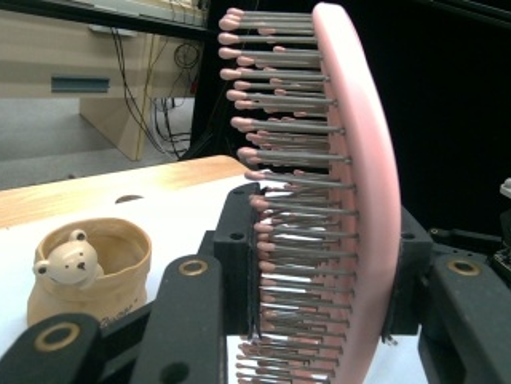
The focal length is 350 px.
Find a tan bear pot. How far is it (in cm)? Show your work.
Location: (101, 292)
Edges: (34, 271), (147, 271)
Apparent size = 147 - 34 = 113 px
Real size ≈ 7.6 cm
Depth = focal length · real size / apparent size = 350 · 7.6 / 113 = 23.5 cm
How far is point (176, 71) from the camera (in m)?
1.630
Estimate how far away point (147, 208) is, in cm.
43.9
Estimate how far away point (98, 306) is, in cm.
24.2
